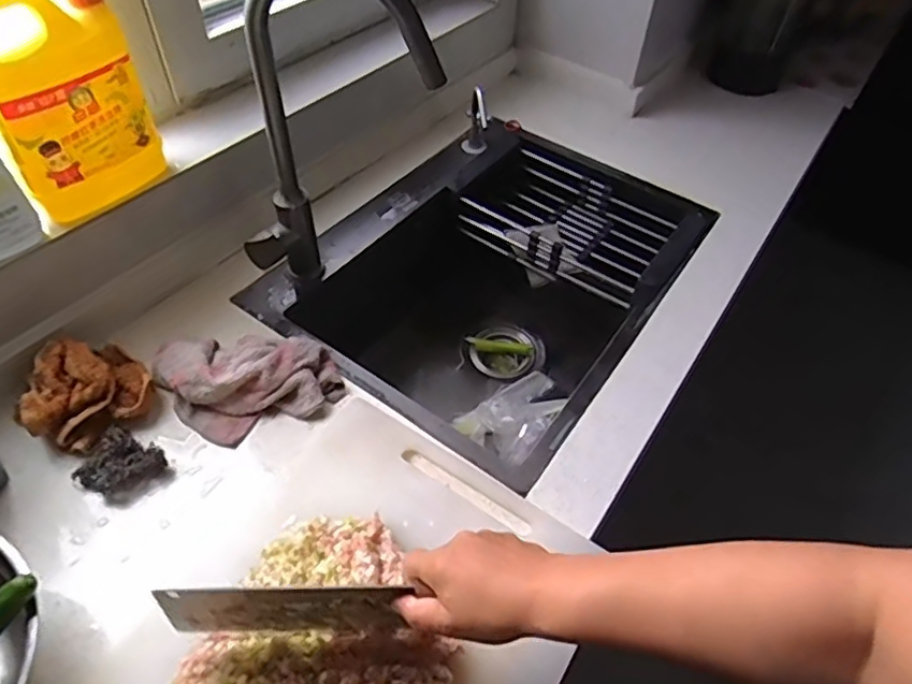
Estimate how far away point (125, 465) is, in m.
0.619
